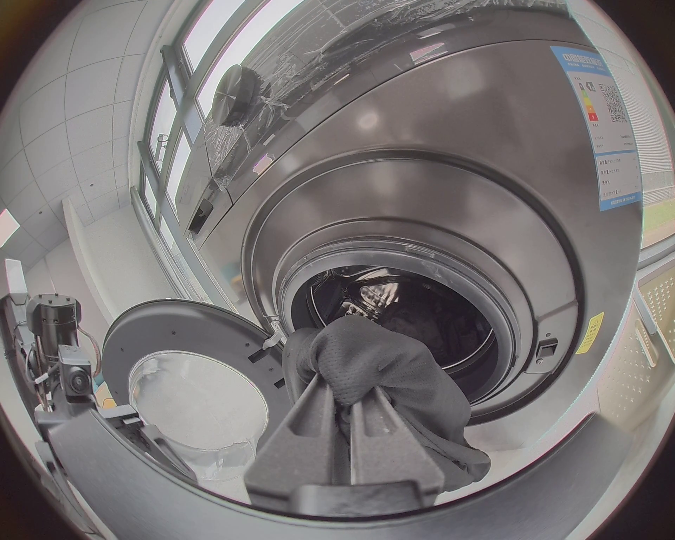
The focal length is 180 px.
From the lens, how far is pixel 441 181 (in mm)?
99

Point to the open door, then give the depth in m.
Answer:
(190, 372), 0.231 m

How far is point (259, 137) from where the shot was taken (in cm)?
12.6

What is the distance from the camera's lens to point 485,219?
0.322 ft

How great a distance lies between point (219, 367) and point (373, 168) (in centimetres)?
36.3

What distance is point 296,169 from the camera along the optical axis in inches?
5.33

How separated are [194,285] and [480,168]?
11.269 ft

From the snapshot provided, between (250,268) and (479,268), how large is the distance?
26.7cm

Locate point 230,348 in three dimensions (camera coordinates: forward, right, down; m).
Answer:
(0.268, -0.181, 0.133)

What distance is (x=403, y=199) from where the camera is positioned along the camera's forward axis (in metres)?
0.12

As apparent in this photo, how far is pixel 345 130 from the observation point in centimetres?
10.4

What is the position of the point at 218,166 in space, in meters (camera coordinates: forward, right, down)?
(0.159, -0.128, -0.111)

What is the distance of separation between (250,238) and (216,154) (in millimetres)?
106

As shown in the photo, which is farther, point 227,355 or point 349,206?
point 227,355

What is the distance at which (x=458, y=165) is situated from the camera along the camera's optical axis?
0.289 feet

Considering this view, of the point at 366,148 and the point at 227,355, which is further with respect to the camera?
the point at 227,355

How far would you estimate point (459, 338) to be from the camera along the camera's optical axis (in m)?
0.32

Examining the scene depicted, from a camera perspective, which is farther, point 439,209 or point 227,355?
point 227,355
